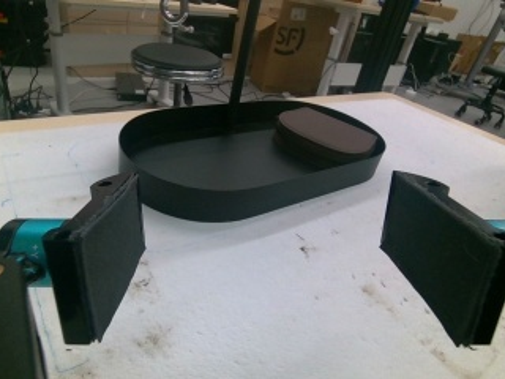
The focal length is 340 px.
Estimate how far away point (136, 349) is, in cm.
17.2
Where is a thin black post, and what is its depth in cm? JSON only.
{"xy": [381, 57], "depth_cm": 133.4}
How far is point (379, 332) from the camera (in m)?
0.204
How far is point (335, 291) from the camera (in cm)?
22.6
